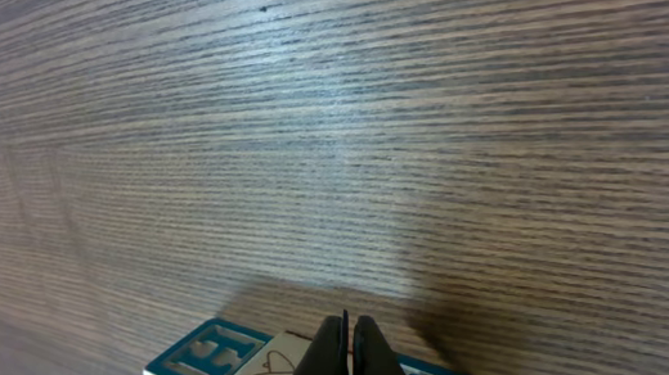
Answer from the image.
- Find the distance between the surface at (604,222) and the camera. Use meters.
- Approx. 0.081 m
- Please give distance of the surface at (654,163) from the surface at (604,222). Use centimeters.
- Approx. 1.4 cm
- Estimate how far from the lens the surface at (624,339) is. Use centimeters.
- Approx. 8.5 cm
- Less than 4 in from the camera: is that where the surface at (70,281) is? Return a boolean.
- False
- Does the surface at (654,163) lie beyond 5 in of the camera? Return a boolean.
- False
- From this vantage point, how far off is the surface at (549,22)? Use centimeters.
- Approx. 7.7 cm
